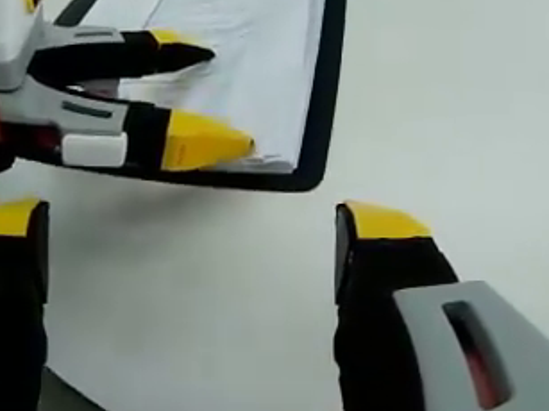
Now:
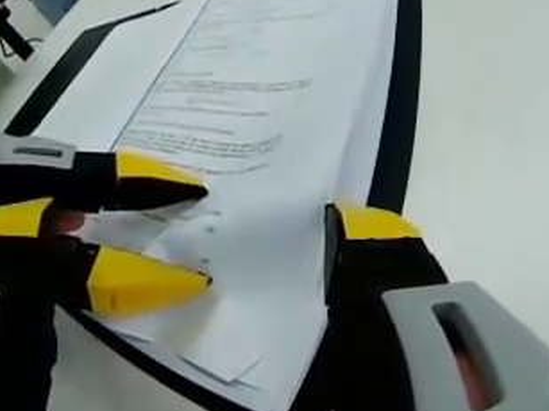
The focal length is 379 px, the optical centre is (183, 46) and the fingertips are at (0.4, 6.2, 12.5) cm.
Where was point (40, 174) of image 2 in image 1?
[100, 48]
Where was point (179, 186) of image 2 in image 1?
[199, 50]
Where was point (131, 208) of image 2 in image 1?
[163, 71]
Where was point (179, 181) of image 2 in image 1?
[199, 46]
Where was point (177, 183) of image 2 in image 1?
[198, 47]
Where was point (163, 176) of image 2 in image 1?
[189, 42]
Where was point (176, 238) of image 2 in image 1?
[202, 92]
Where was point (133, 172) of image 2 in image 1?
[168, 39]
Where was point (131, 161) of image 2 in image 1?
[163, 34]
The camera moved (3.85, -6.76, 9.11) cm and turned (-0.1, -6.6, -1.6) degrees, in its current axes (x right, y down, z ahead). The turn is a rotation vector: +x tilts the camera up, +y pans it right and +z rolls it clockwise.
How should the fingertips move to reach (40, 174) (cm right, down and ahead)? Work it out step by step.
Same point in image 1: (100, 48)
Lens distortion: too large to triangulate
Depth: about 17.8 cm
Right of the camera: about -7.4 cm
Down from the camera: about 6.6 cm
From the fingertips = (right, down, depth) - fingertips = (-7.4, 6.6, 17.8) - (0.4, 6.2, 12.5) = (-7.8, 0.4, 5.3) cm
Between the fingers? no
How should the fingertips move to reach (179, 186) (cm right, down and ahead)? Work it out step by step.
Same point in image 1: (199, 50)
Lens distortion: small
Without the rotation = (199, 50) rotated by (0.1, 6.6, 1.6) degrees = (243, 50)
Disparity in y = 50 - 186 = -136 px
Pixels from centre = 50 - 46 = 4 px
Depth = (focal length * move down - pixels from centre * move ahead) / disparity = (379 * (-6.76) - 4 * 9.11) / (-136) = (-2562.04 - 36.44) / (-136) = -2598.48 / (-136) = 19.1 cm
Right of the camera: about -0.2 cm
Down from the camera: about 7.4 cm
From the fingertips = (right, down, depth) - fingertips = (-0.2, 7.4, 19.1) - (0.4, 6.2, 12.5) = (-0.6, 1.2, 6.6) cm
Between the fingers? no
